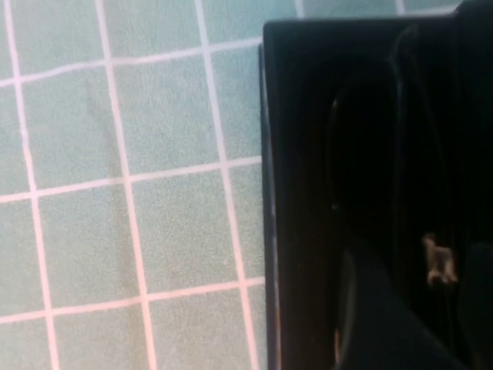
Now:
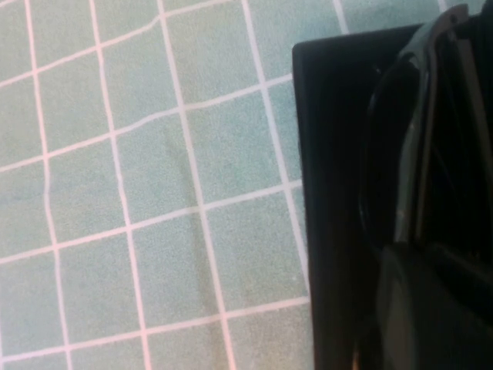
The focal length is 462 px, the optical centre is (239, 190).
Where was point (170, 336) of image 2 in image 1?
[81, 318]
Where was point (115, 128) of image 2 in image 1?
[22, 74]
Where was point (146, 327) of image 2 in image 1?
[52, 307]
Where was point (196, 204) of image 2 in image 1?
[120, 175]
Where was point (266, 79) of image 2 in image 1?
[210, 43]
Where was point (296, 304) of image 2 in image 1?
[225, 289]
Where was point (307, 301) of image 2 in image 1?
[237, 285]
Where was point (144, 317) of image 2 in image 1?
[50, 296]
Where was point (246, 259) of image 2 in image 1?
[175, 239]
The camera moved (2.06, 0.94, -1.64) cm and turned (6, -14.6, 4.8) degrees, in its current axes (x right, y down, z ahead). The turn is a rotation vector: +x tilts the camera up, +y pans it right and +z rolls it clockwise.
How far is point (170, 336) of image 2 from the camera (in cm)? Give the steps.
Match in image 1: (81, 318)
Lens distortion: small
Without the rotation = (81, 318) rotated by (-6, 14.6, -4.8) degrees = (214, 372)
Disparity in x = 214 - 170 = 44 px
Pixels from centre = 214 - 239 = -25 px
Depth = (focal length * move right - pixels from centre * move ahead) / disparity = (462 * 2.06 - (-25) * (-1.64)) / 44 = (951.72 - 41) / 44 = 910.72 / 44 = 20.7 cm
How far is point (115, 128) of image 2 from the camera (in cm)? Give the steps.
Match in image 1: (22, 74)
Lens distortion: small
Without the rotation = (22, 74) rotated by (-6, 14.6, -4.8) degrees = (149, 144)
Disparity in x = 149 - 115 = 34 px
Pixels from centre = 149 - 239 = -90 px
Depth = (focal length * move right - pixels from centre * move ahead) / disparity = (462 * 2.06 - (-90) * (-1.64)) / 34 = (951.72 - 147.6) / 34 = 804.12 / 34 = 23.7 cm
